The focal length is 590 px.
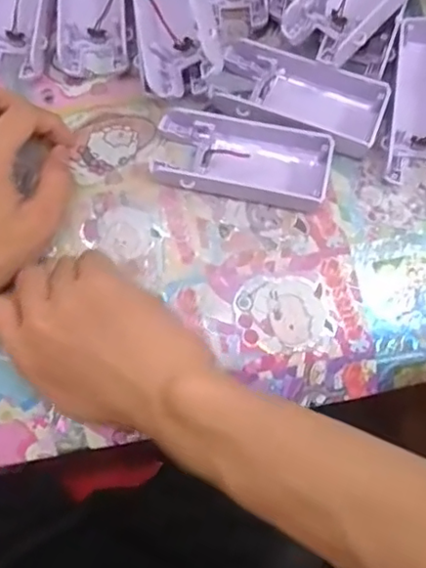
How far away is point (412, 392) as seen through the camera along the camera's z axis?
0.695m

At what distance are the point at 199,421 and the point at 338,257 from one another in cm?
14.7

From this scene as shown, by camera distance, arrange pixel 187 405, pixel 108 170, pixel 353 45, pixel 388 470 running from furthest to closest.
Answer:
pixel 108 170
pixel 353 45
pixel 187 405
pixel 388 470

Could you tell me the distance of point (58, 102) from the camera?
1.293 feet

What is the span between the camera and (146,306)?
302 mm

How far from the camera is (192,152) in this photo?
0.384 metres

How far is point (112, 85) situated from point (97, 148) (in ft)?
0.159

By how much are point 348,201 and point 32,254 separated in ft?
0.652

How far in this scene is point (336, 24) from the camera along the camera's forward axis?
36.8 centimetres

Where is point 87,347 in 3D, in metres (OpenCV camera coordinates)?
(-0.065, 0.032, 0.307)

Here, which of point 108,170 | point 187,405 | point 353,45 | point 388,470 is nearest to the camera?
point 388,470

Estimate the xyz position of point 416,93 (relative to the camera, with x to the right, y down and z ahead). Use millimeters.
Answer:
(137, -128, 392)

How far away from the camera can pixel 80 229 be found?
0.377m

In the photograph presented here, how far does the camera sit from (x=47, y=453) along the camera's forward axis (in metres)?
0.372

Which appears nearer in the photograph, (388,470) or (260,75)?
(388,470)

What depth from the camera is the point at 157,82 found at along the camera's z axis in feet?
1.187

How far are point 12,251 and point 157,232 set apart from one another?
89 mm

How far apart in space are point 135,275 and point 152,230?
3.1 centimetres

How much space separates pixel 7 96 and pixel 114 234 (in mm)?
105

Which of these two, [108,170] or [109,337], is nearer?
[109,337]

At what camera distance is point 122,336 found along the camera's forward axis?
303 mm

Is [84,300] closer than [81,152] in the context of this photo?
Yes

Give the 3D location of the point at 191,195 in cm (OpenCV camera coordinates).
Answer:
(-1.4, -5.7, 37.7)
